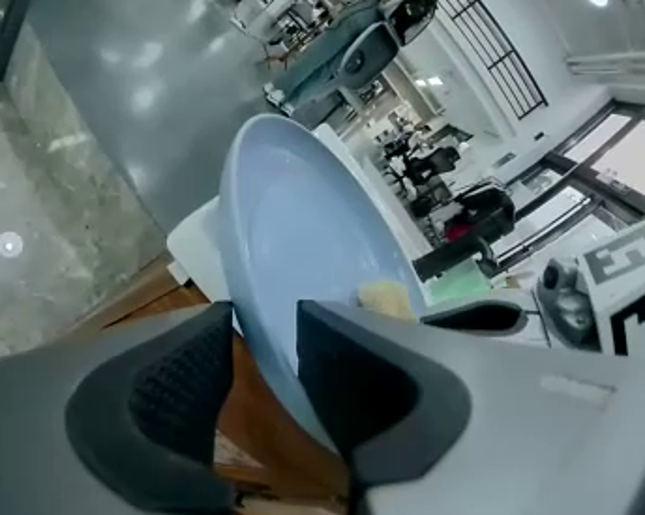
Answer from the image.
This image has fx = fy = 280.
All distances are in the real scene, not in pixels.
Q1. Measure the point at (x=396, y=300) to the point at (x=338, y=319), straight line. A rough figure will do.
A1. The direct distance between the point at (x=396, y=300) and the point at (x=338, y=319) works out to 5 inches.

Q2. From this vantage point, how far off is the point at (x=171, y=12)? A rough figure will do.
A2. The distance from the camera to the point at (x=171, y=12) is 43 inches.

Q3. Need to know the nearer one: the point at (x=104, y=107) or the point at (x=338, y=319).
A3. Of the point at (x=104, y=107) and the point at (x=338, y=319), the one in front from the camera's view is the point at (x=338, y=319).

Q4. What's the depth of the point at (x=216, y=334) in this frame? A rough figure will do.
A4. From the viewpoint of this photo, the point at (x=216, y=334) is 4 inches away.

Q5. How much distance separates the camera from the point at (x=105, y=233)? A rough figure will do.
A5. The point at (x=105, y=233) sits 25 inches from the camera.

